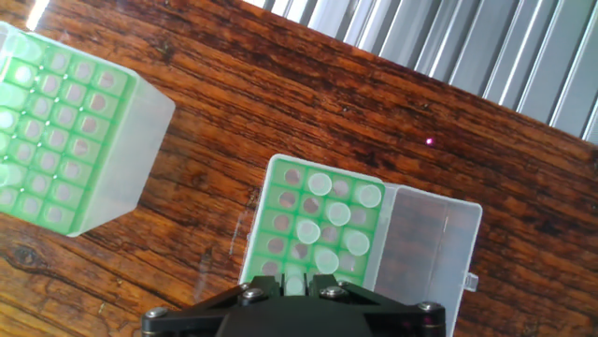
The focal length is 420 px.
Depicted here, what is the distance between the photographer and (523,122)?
446mm

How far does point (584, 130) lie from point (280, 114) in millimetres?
324

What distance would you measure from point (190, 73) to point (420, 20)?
9.67 inches

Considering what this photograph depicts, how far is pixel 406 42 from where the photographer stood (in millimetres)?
442

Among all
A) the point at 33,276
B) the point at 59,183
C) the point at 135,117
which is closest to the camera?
the point at 59,183

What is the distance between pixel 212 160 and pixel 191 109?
5.6 cm

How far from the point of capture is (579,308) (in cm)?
44.9

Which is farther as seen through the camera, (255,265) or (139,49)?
(139,49)

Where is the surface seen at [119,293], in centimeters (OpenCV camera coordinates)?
(-18.4, 13.0, 42.8)

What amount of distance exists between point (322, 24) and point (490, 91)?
0.621 ft

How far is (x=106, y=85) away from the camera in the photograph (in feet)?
0.966

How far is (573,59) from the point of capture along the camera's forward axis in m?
0.451

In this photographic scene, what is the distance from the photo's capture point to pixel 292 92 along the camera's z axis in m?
0.435

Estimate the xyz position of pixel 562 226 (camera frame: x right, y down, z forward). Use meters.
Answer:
(0.276, 0.065, 0.448)

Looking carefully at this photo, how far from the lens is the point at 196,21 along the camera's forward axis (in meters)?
0.430

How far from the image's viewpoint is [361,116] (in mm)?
438

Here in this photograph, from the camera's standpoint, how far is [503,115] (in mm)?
445

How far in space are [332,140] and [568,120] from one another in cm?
25.4

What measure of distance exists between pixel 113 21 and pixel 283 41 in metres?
0.171

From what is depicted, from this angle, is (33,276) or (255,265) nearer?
(255,265)

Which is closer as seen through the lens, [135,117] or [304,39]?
[135,117]

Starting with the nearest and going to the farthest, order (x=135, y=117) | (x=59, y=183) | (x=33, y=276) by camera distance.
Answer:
(x=59, y=183) → (x=135, y=117) → (x=33, y=276)

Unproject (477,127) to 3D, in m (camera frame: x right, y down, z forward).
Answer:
(0.184, -0.039, 0.443)
